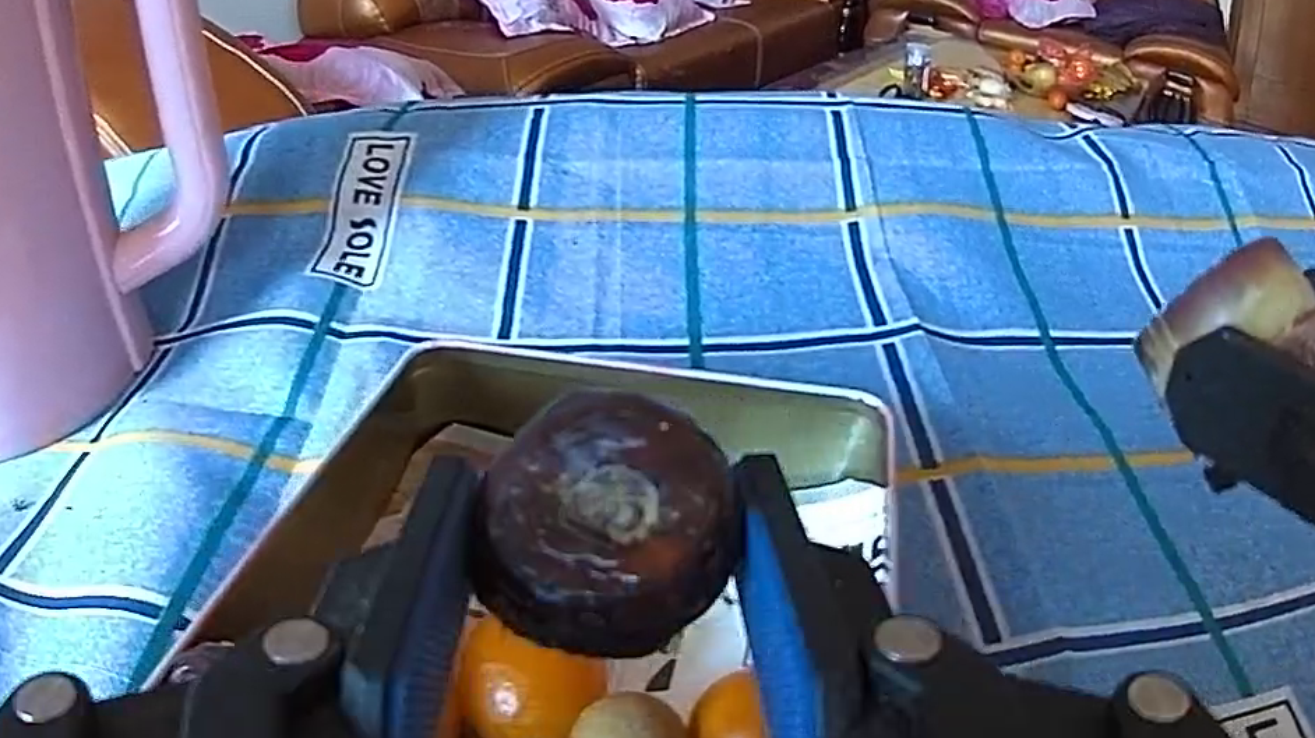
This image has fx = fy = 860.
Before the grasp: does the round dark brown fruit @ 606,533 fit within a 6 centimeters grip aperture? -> yes
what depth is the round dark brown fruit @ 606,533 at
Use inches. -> Somewhere near 4.0 inches.
